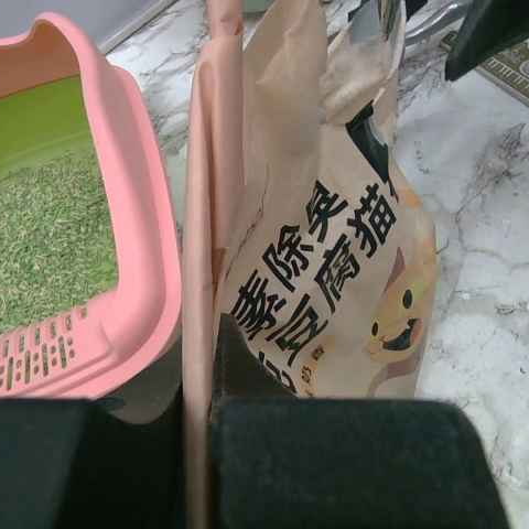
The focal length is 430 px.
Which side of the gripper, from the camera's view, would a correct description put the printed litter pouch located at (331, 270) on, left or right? Right
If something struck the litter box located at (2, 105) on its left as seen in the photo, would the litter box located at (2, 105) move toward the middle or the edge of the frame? The middle
